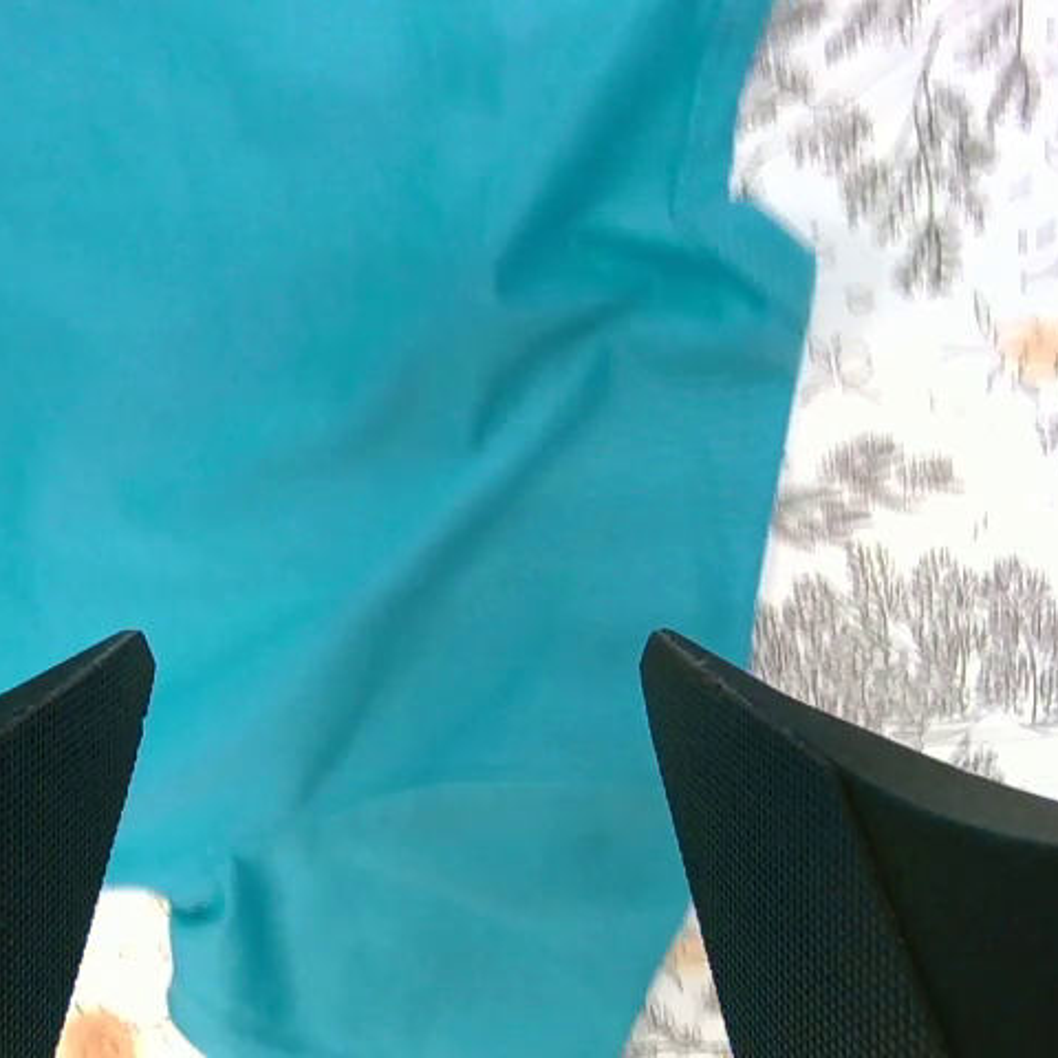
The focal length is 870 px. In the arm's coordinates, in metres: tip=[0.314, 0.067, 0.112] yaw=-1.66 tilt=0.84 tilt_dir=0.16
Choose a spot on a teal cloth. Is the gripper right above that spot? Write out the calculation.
Teal cloth: pixel (340, 347)
Spot straight below the gripper: (491, 585)
Error right in the image: about -0.042 m
Error up in the image: about 0.067 m
Image right, in the arm's axes = (cos(yaw), sin(yaw)) = (cos(-1.66), sin(-1.66)) = (-0.089, -0.996)
Image up, in the arm's axes = (-sin(yaw), cos(yaw)) = (0.996, -0.089)
Move = error right * image right + error up * image up = -0.042 * (-0.089, -0.996) + 0.067 * (0.996, -0.089) = (0.070, 0.036) m
New position = tip + move = (0.314, 0.067) + (0.070, 0.036) = (0.384, 0.103) m
Distance to move = sqrt(0.070^2 + 0.036^2) = 0.079 m
Lined up (within 0.02 m)? 0.079 >= 0.02, so no
